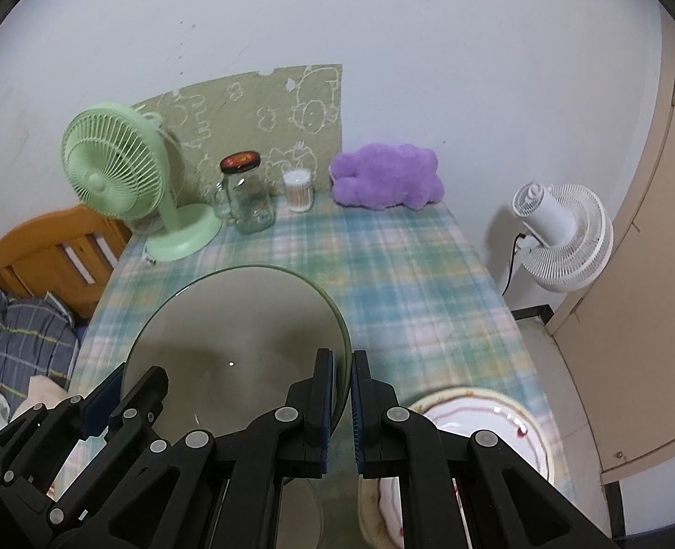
What is the distance between the camera and the point at <262, 197>? [cm] No need to be exact. Answer: 47
Could you check which is nearer to the camera, the large grey-green bowl at <239, 340> or the white fan at <559, 238>? Answer: large grey-green bowl
Is the point at <455, 309> nearer to the point the photo was taken from than the point at <388, 486>? Return a boolean. Answer: False
Work out how far the point at <523, 140> is from the camera's viewpoint. [cm] No need to be exact. Answer: 55
